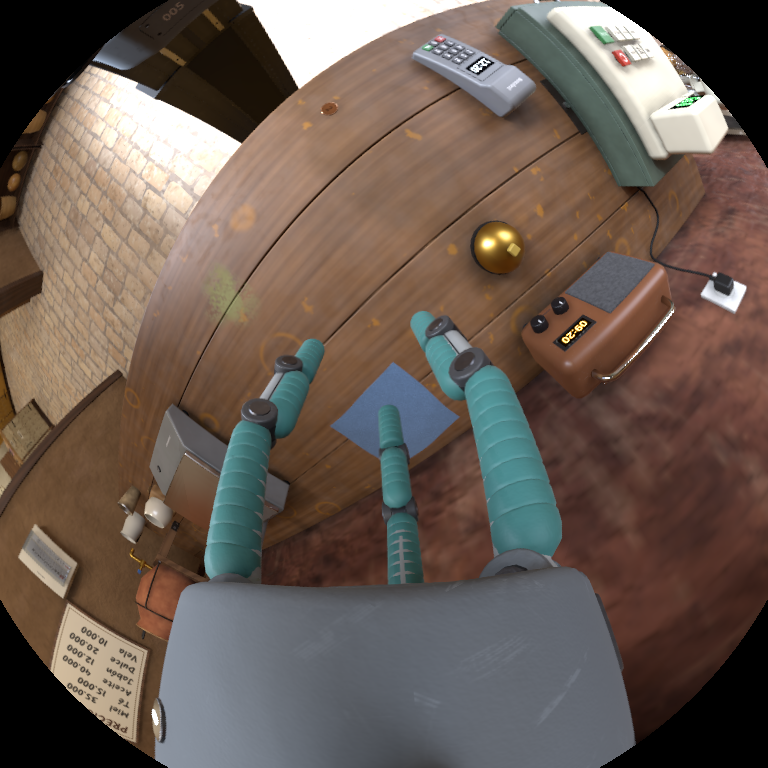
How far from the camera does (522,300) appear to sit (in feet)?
1.255

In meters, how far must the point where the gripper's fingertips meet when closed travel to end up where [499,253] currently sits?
0.272

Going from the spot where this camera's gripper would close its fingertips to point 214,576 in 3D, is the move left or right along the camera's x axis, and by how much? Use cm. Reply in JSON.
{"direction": "left", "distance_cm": 3.6}

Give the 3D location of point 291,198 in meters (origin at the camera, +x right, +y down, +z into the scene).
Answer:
(-0.129, -0.260, 0.293)

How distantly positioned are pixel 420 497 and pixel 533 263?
47.7 centimetres

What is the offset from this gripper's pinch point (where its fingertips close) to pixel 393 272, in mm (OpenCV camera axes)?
(19, -153, 192)

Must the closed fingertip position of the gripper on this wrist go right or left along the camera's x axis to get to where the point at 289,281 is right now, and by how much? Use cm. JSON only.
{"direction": "left", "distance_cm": 13.4}

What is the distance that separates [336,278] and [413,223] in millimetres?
136

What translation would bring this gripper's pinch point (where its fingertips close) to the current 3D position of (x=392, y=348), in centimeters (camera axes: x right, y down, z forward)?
(1.9, -4.9, 25.4)

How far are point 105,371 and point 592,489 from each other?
9.117ft

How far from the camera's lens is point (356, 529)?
0.563 m

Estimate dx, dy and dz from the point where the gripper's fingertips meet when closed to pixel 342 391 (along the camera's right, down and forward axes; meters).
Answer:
(-0.067, 0.020, 0.291)

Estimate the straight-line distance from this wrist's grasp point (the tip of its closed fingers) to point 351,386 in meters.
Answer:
0.291

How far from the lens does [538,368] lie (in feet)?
1.478

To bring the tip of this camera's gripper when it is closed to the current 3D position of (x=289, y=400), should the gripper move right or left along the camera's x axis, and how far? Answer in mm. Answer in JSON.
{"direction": "left", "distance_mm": 34}

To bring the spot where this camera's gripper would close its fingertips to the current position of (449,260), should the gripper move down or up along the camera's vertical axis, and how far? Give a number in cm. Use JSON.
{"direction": "up", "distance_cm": 17.3}

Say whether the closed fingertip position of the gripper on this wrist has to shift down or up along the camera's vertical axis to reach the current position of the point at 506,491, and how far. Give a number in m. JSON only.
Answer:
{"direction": "down", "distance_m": 0.030}

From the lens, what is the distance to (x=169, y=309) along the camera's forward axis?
0.355m

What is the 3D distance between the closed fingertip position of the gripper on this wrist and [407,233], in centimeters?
26.3

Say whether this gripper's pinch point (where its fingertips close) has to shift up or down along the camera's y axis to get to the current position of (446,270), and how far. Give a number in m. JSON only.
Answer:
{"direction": "up", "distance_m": 0.160}
